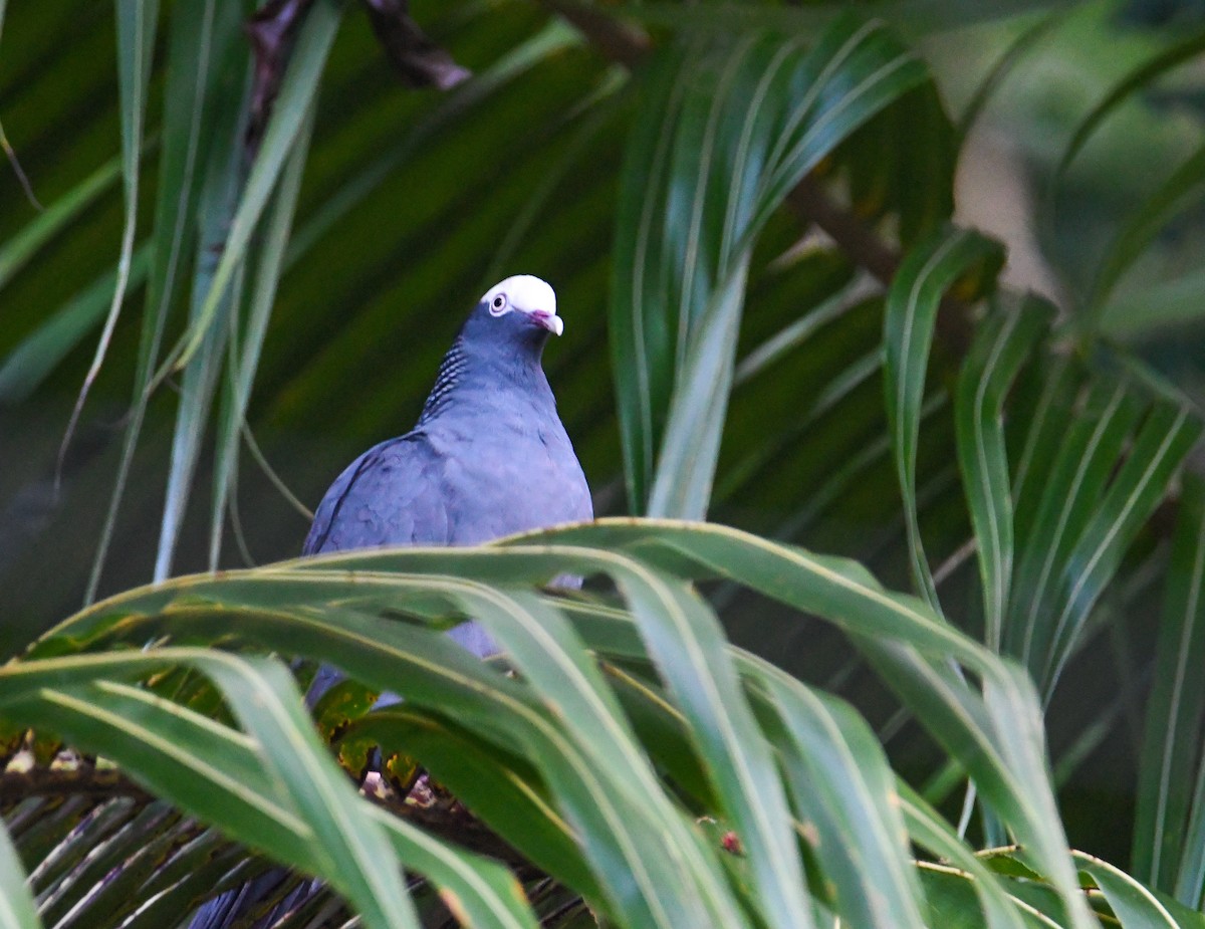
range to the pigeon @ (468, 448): 119 centimeters.
